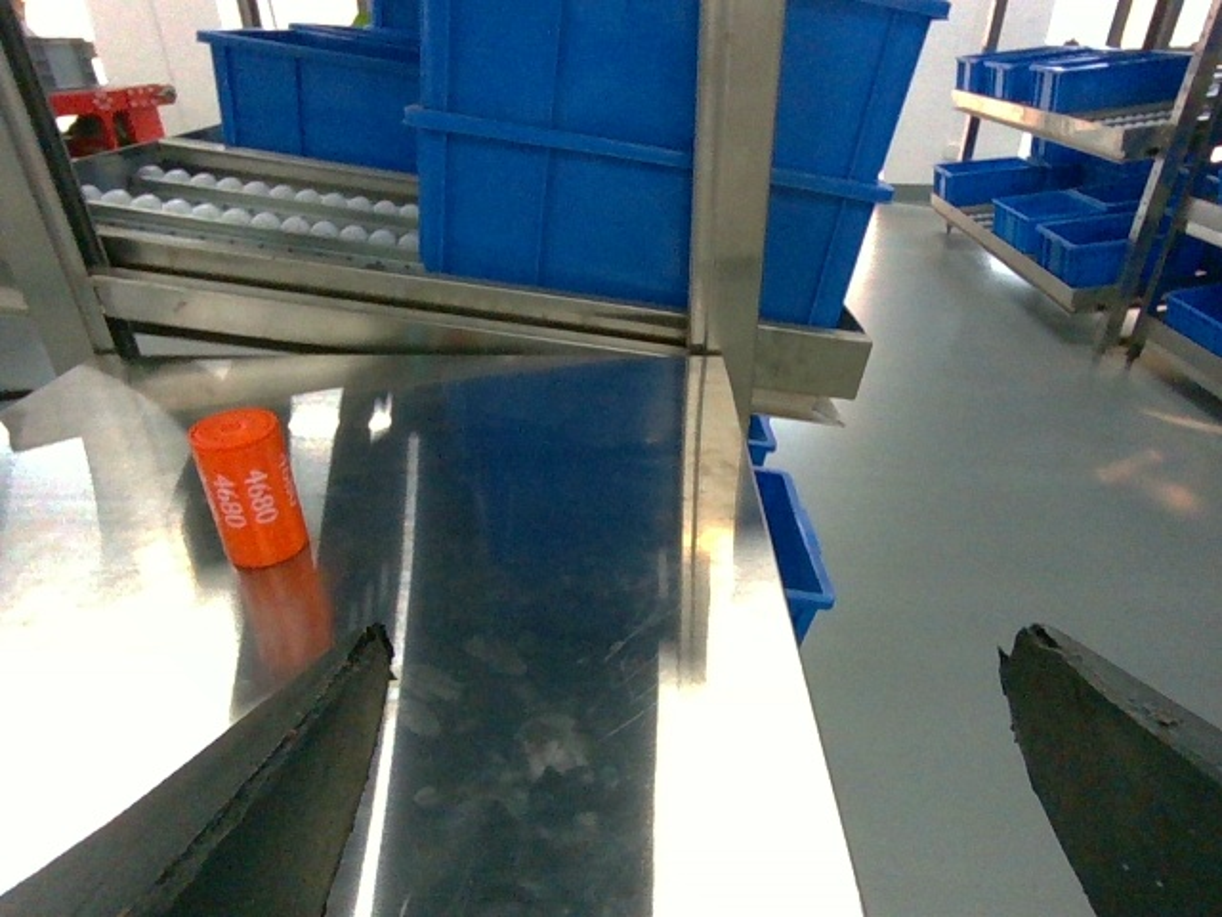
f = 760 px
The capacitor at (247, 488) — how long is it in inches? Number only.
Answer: 3.7
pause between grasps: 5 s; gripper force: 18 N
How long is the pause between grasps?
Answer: The pause between grasps is 5 seconds.
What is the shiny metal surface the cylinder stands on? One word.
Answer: Table
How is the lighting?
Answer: Bright, with strong glare
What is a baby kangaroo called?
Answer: A joey
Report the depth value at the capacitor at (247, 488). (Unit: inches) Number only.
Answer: 16.5
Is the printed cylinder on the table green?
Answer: No, the printed cylinder on the table is orange.
